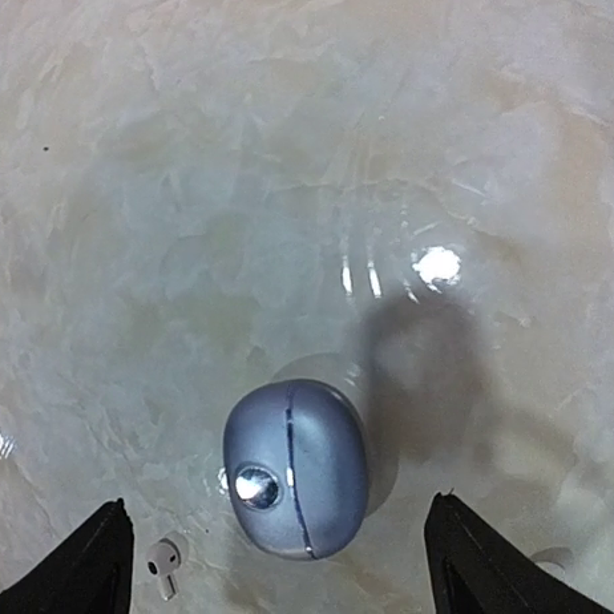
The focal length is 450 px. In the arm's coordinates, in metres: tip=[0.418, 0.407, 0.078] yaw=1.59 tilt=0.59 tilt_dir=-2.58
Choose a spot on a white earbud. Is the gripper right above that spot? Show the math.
White earbud: at (164, 557)
Going straight down, the gripper lands at: (320, 474)
Error right in the image ≈ -0.072 m
Error up in the image ≈ -0.055 m
Image right, in the arm's axes = (cos(yaw), sin(yaw)) = (cos(1.59), sin(1.59)) = (-0.019, 1.000)
Image up, in the arm's axes = (-sin(yaw), cos(yaw)) = (-1.000, -0.019)
Move = error right * image right + error up * image up = -0.072 * (-0.019, 1.000) + (-0.055) * (-1.000, -0.019) = (0.056, -0.071) m
Target = tip + move = (0.418, 0.407) + (0.056, -0.071) = (0.474, 0.336) m
Distance to move = sqrt(0.056^2 + (-0.071)^2) = 0.090 m
Lined up (within 0.02 m)? 0.090 >= 0.02, so no
